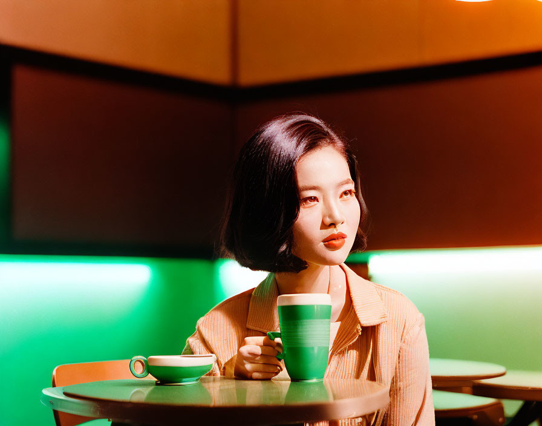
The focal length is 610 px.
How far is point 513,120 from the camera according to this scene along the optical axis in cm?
290

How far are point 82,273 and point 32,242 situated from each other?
12.6 inches

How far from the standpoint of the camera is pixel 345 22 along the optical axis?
10.9ft

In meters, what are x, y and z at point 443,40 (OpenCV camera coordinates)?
(0.88, -0.88, 3.08)

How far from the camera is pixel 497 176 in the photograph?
2.91 metres

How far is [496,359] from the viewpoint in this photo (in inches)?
113

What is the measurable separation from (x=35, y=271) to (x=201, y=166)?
3.59ft

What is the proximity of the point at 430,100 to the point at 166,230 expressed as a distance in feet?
5.16

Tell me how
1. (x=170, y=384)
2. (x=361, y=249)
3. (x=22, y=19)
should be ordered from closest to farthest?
1. (x=170, y=384)
2. (x=361, y=249)
3. (x=22, y=19)

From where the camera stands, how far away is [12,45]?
2.86m

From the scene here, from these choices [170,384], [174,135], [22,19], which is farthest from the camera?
[174,135]

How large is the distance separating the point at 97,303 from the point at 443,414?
176cm

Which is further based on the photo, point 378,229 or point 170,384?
point 378,229

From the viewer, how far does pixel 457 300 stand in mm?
3012

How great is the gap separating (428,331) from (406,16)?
64.4 inches

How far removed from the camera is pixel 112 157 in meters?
3.17

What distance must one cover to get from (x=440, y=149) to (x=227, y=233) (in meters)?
1.95

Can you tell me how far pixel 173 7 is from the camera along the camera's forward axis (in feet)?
11.4

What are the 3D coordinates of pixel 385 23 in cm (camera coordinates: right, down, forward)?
(61, -101, 323)

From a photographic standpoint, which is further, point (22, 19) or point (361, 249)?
point (22, 19)

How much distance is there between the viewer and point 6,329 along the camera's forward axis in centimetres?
280

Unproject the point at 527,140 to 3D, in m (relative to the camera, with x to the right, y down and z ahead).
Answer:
(1.21, -0.34, 2.86)

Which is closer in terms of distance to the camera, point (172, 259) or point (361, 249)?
point (361, 249)
